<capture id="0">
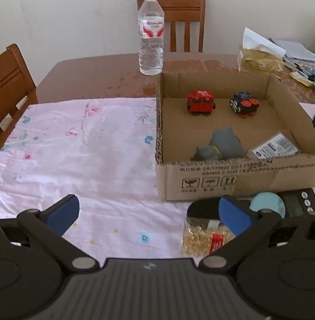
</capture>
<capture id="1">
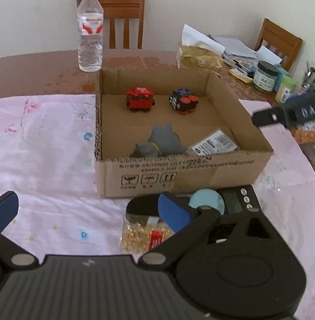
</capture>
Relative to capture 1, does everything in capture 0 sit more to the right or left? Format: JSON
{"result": "right"}
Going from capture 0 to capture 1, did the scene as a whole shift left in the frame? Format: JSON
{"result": "yes"}
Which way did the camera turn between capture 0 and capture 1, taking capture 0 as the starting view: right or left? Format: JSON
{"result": "right"}
